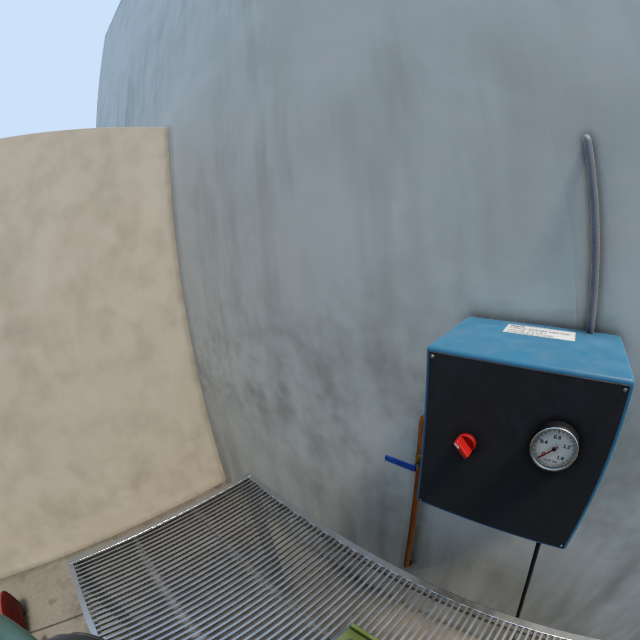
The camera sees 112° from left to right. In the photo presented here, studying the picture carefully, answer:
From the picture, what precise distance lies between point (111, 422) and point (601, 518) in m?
2.066

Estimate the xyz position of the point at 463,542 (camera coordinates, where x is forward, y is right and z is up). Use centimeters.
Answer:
(78.0, 44.6, -69.1)

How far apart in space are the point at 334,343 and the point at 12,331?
1.493 meters

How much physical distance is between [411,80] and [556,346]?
25.16 inches

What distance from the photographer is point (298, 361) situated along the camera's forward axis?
1.117m

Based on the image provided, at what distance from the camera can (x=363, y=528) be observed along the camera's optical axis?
1103mm

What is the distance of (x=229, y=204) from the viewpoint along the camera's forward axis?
119.7 cm

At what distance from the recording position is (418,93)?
591 millimetres

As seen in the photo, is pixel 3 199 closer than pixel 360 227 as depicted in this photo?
No

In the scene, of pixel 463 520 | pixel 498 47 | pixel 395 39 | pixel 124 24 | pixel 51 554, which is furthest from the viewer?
pixel 124 24

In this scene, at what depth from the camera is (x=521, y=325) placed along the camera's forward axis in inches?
21.77

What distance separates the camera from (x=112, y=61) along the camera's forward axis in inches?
95.20

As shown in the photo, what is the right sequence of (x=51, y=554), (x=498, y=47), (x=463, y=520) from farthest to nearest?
(x=51, y=554)
(x=463, y=520)
(x=498, y=47)

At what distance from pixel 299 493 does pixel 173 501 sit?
1.012 metres

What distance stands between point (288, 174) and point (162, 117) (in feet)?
4.199

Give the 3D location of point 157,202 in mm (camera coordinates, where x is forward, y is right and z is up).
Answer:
(1533, -877, 634)

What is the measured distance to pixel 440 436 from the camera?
524 mm

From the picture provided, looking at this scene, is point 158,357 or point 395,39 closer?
point 395,39

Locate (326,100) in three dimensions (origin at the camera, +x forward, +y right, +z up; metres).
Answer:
(0.765, 0.018, 0.610)

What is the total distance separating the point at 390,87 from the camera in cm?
63.1

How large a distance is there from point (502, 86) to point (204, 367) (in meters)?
1.789

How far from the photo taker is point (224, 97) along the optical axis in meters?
1.075

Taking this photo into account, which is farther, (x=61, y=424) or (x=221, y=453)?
(x=221, y=453)
